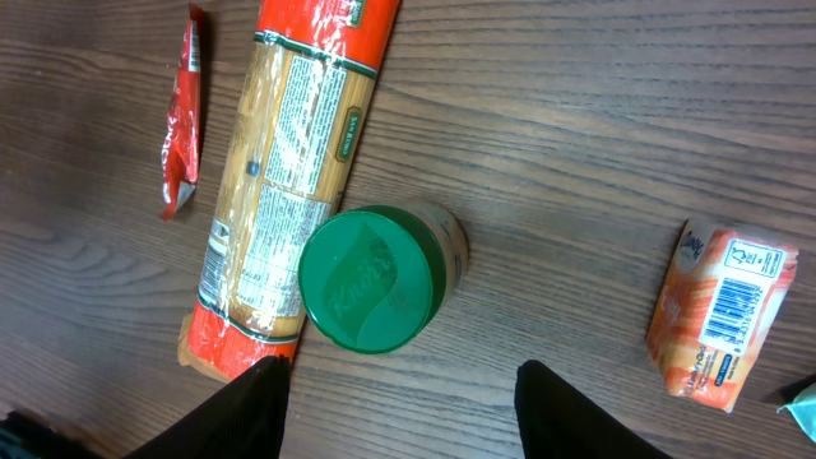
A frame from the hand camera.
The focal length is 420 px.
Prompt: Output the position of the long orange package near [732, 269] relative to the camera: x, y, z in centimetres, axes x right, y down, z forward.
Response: (13.0, 1.7, 16.2)

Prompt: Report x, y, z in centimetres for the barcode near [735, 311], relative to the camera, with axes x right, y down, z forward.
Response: (13.2, 3.3, 16.3)

